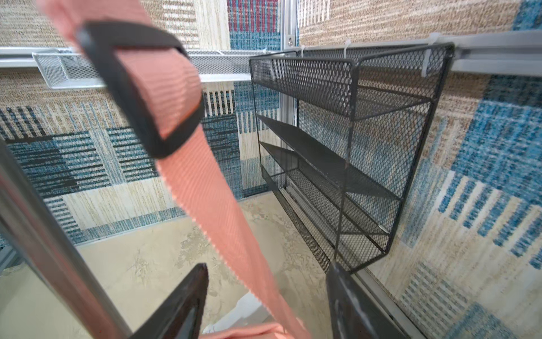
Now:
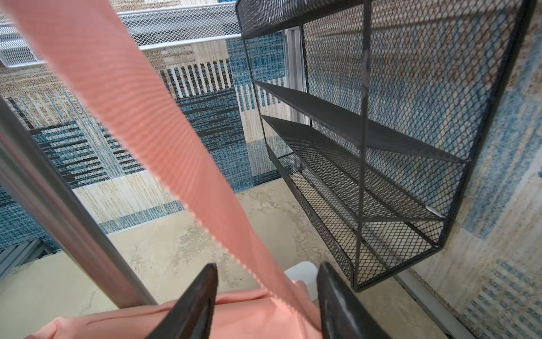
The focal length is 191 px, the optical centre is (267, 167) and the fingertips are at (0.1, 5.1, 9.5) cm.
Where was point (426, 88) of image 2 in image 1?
[381, 145]
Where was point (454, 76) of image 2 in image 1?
[397, 142]
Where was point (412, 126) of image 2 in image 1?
[373, 169]
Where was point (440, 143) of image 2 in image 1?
[389, 183]
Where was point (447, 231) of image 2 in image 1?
[390, 242]
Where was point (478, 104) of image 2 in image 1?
[409, 163]
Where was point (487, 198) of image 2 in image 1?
[413, 221]
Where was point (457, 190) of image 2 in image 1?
[396, 216]
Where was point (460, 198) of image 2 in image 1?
[397, 220]
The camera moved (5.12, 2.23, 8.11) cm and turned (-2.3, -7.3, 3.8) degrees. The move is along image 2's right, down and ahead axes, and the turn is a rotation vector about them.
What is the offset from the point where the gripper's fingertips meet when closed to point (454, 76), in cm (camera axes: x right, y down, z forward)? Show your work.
Same point in image 1: (397, 142)
Lens distortion: small, but non-square pixels can throw off triangulation
Depth ≈ 18.8 cm
Right of the camera ≈ 18.5 cm
Down from the camera ≈ -8.4 cm
Offset = (right, down, depth) - fingertips = (18.5, -8.4, 18.8) - (0.1, 5.1, 9.5) = (18.4, -13.5, 9.3) cm
Would the fingertips close on that exact spot? no
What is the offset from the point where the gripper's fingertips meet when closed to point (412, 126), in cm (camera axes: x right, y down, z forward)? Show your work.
Same point in image 1: (373, 169)
Lens distortion: small, but non-square pixels can throw off triangulation
Depth ≈ 24.2 cm
Right of the camera ≈ 18.4 cm
Down from the camera ≈ -4.9 cm
Offset = (right, down, depth) - fingertips = (18.4, -4.9, 24.2) - (0.1, 5.1, 9.5) = (18.3, -10.0, 14.7) cm
Would the fingertips close on that exact spot? no
